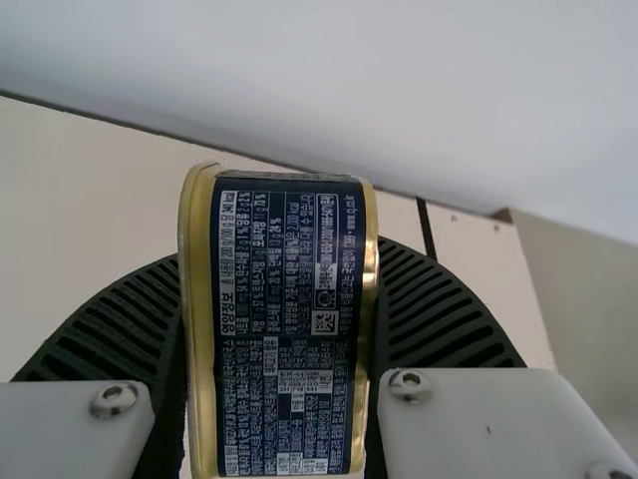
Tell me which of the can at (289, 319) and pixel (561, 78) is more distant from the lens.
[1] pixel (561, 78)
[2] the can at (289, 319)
1
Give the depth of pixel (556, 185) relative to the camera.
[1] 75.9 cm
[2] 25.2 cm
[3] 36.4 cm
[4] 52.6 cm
1
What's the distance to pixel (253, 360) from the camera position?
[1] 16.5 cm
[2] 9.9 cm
2
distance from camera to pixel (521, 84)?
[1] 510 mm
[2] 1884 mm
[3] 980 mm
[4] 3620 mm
1
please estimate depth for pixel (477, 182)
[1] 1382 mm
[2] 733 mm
2
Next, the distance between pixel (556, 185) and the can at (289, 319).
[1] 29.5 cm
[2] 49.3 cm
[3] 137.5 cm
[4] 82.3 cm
4
